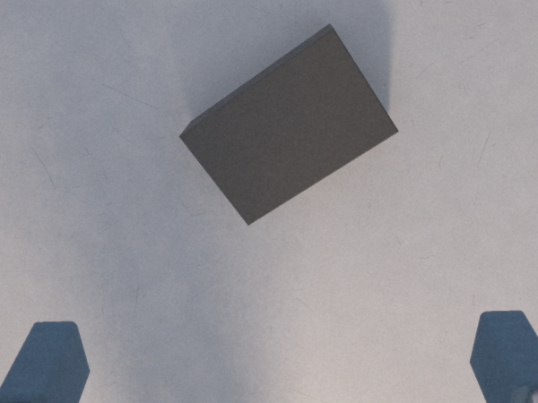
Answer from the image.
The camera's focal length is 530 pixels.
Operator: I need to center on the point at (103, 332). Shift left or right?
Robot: Left.
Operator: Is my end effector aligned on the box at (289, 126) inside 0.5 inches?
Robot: No.
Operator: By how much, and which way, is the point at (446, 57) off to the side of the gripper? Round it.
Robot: Right by 4 inches.
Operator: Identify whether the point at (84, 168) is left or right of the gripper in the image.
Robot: Left.
